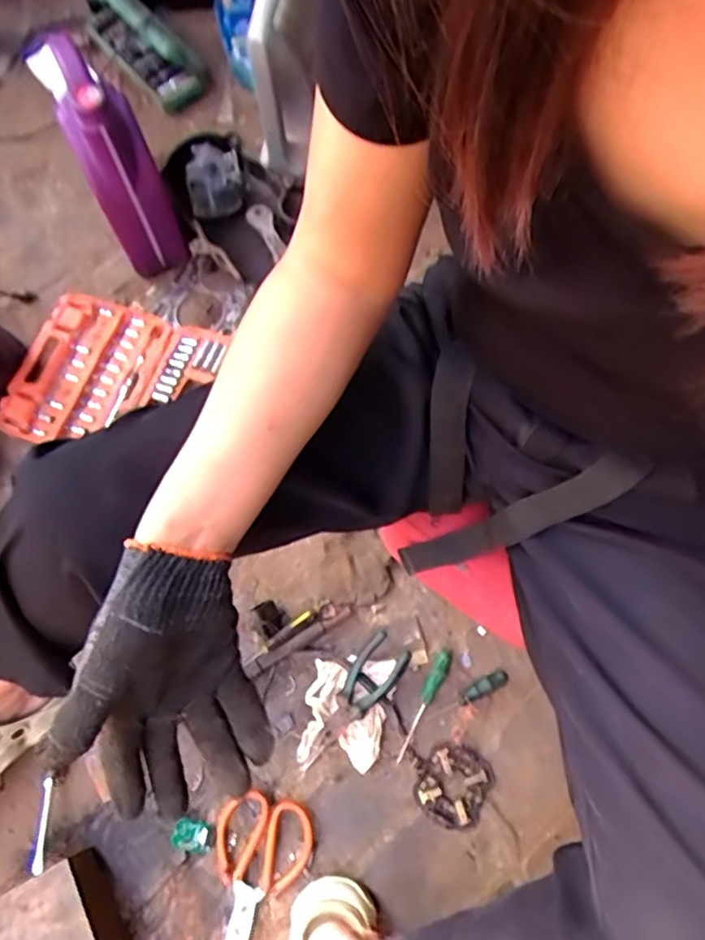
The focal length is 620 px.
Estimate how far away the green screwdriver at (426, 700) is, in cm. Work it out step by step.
Edges: (451, 652), (396, 763)
Actual size across the view ~ 15.2 cm
Size in the image = sqrt((451 - 396)**2 + (763 - 652)**2) = 124 px
Distance from the camera = focal length * actual size / size in the image = 620 * 15.2 / 124 = 76.0 cm
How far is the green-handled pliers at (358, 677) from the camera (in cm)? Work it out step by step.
Edges: (387, 632), (325, 725)
Actual size across the view ~ 13.7 cm
Size in the image = sqrt((387 - 325)**2 + (725 - 632)**2) = 112 px
Distance from the camera = focal length * actual size / size in the image = 620 * 13.7 / 112 = 75.8 cm
